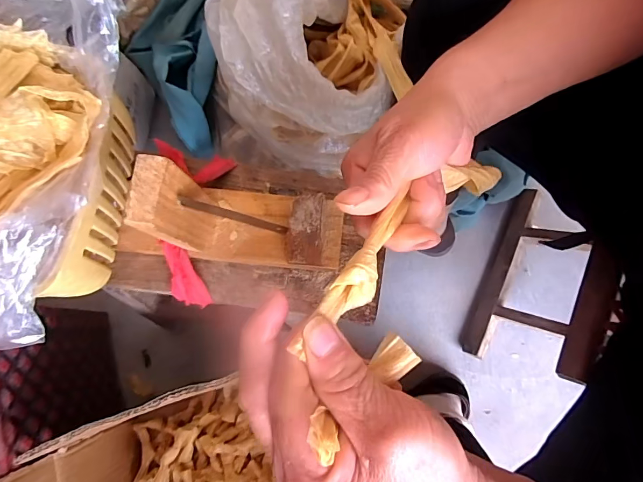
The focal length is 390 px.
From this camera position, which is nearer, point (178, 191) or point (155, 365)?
point (178, 191)

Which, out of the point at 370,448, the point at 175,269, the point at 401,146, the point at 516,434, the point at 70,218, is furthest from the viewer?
the point at 516,434

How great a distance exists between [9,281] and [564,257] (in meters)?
0.770

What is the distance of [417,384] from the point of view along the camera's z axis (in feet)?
2.021

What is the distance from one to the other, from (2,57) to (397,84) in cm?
32.6

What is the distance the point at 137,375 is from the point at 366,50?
614mm

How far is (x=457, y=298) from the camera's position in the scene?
0.677 metres

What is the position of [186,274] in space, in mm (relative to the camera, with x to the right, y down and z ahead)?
(-112, 28, 327)

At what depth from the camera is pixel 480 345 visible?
653mm

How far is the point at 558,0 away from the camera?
0.256 meters

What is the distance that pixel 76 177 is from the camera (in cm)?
24.2

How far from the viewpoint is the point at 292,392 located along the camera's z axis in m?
0.162

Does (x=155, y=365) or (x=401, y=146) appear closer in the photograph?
(x=401, y=146)

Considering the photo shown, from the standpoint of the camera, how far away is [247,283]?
13.29 inches

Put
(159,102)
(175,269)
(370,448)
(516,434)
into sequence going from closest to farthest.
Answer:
(370,448), (175,269), (516,434), (159,102)

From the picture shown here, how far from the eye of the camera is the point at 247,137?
63.0 centimetres

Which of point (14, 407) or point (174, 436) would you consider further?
point (174, 436)

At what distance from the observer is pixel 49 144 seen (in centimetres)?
24.8

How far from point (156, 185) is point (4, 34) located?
16.5cm

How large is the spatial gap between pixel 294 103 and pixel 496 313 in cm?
48.1

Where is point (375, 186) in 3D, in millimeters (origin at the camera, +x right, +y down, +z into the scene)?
(29, -29, 206)

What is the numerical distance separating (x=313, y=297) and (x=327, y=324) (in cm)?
15.8

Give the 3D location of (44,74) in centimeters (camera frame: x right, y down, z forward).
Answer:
(-18.6, -11.2, 26.4)
